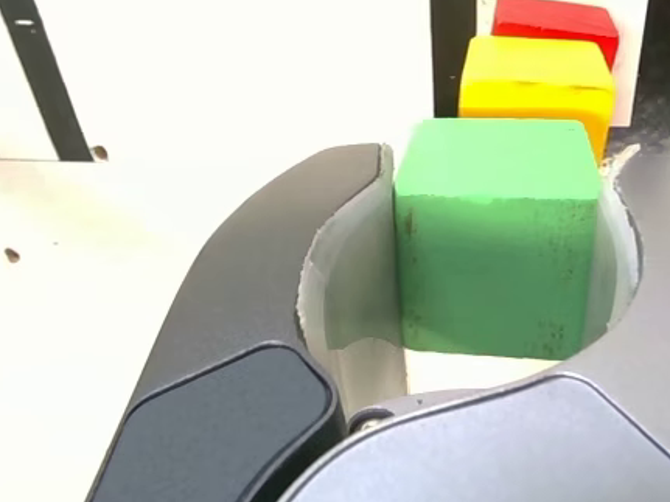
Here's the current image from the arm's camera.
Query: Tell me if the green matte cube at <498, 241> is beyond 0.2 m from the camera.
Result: No.
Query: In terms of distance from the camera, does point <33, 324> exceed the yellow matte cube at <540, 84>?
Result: Yes.
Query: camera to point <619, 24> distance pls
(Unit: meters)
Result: 0.210 m.
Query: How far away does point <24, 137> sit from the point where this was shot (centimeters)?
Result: 31.2 cm.
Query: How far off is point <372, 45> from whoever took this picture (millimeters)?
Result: 239 mm.
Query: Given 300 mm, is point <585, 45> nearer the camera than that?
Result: Yes.
